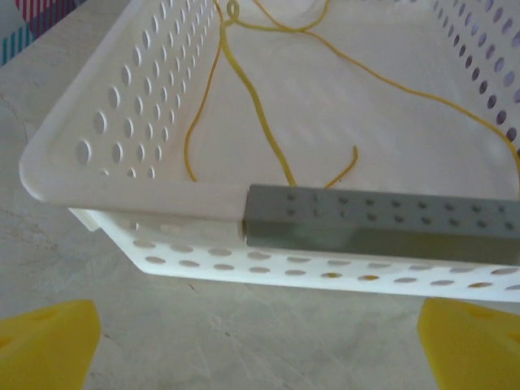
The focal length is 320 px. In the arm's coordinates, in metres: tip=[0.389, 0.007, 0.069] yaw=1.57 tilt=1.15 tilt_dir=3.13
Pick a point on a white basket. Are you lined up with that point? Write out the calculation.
White basket: pixel (123, 191)
Spot straight below the gripper: (255, 358)
Gap right in the picture ≈ -0.035 m
Gap up in the picture ≈ 0.022 m
Picture right, in the arm's axes = (cos(yaw), sin(yaw)) = (cos(1.57), sin(1.57)) = (0.001, 1.000)
Picture up, in the arm's axes = (-sin(yaw), cos(yaw)) = (-1.000, 0.001)
Move = gap right × picture right + gap up × picture up = -0.035 × (0.001, 1.000) + 0.022 × (-1.000, 0.001) = (-0.022, -0.035) m
Goal = tip + move = (0.389, 0.007) + (-0.022, -0.035) = (0.367, -0.028) m
Length of the move = √((-0.022)² + (-0.035)²) = 0.041 m
Lined up (within 0.02 m)? 0.041 ≥ 0.02, so no
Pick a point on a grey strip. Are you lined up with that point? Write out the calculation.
Grey strip: pixel (382, 228)
Spot straight below the gripper: (255, 358)
Gap right in the picture ≈ 0.028 m
Gap up in the picture ≈ 0.007 m
Picture right, in the arm's axes = (cos(yaw), sin(yaw)) = (cos(1.57), sin(1.57)) = (0.001, 1.000)
Picture up, in the arm's axes = (-sin(yaw), cos(yaw)) = (-1.000, 0.001)
Move = gap right × picture right + gap up × picture up = 0.028 × (0.001, 1.000) + 0.007 × (-1.000, 0.001) = (-0.007, 0.028) m
Goal = tip + move = (0.389, 0.007) + (-0.007, 0.028) = (0.382, 0.035) m
Length of the move = √((-0.007)² + 0.028²) = 0.029 m
Lined up (within 0.02 m)? 0.029 ≥ 0.02, so no
